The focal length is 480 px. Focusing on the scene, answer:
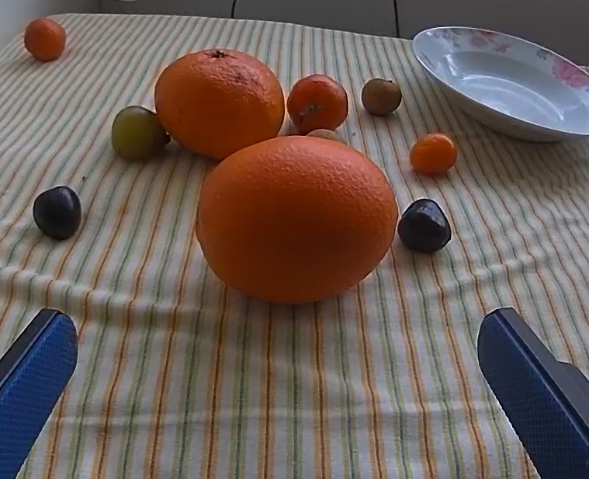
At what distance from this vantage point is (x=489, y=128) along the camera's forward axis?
1.037ft

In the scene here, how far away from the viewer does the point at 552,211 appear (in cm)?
24.9

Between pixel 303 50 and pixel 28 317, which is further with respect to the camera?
pixel 303 50

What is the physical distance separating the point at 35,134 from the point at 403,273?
23.4cm

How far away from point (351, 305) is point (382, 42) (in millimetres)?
307

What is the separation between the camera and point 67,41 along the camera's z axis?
369 mm

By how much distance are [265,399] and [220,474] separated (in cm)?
3.2

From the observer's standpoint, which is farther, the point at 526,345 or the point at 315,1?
the point at 315,1

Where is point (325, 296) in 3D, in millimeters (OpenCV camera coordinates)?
(12, 21, 179)

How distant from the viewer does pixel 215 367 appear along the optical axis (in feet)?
0.55

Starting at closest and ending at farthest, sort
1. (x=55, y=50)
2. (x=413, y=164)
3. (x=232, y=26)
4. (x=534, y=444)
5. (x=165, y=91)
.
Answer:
(x=534, y=444) < (x=165, y=91) < (x=413, y=164) < (x=55, y=50) < (x=232, y=26)

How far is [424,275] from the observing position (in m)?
0.21

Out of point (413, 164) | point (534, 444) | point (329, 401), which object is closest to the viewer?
point (534, 444)

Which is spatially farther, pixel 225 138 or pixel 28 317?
pixel 225 138

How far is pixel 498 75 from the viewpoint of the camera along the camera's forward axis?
367 mm

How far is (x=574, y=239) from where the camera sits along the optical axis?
9.22 inches

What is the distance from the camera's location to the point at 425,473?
14.5cm

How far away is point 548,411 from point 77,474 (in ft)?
0.45

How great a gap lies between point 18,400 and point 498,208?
243 mm

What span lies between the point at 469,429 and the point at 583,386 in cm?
9.2

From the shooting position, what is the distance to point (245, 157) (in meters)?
0.17

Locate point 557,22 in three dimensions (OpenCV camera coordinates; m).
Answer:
(0.392, -0.303, 0.571)

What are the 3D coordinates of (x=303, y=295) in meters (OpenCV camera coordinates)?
(0.003, 0.021, 0.175)
